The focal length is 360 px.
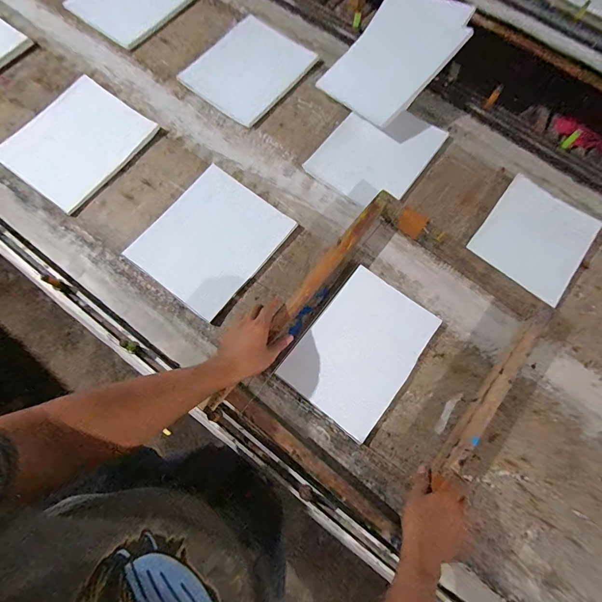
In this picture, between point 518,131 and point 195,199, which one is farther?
point 518,131

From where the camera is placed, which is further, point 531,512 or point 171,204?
point 171,204

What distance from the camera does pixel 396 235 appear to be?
0.740 m

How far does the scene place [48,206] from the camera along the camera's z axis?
0.715m

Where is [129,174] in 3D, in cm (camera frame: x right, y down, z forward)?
(-36.3, -26.7, 75.2)

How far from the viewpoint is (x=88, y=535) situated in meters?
0.285

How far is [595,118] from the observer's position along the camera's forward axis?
96.2cm

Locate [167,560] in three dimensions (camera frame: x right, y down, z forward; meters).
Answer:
(-0.120, 0.233, 0.320)

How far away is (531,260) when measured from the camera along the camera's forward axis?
0.706 m

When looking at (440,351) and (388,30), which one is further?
(388,30)

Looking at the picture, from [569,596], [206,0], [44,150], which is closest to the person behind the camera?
[569,596]

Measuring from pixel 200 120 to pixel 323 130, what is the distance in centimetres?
27.7

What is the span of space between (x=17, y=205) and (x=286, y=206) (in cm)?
54.0

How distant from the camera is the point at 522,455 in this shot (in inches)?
24.59

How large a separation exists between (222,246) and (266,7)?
2.021 feet

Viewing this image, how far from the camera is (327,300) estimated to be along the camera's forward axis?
70.5 centimetres

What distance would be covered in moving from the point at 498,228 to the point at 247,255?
515mm

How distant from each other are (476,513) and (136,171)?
91.3 cm

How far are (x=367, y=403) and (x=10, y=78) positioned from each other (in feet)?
3.412

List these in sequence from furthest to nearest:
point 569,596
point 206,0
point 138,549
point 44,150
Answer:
point 206,0
point 44,150
point 569,596
point 138,549

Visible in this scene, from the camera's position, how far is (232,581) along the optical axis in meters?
0.382

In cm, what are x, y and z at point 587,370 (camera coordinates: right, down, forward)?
(53.9, 13.1, 67.1)

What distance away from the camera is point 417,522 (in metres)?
0.507
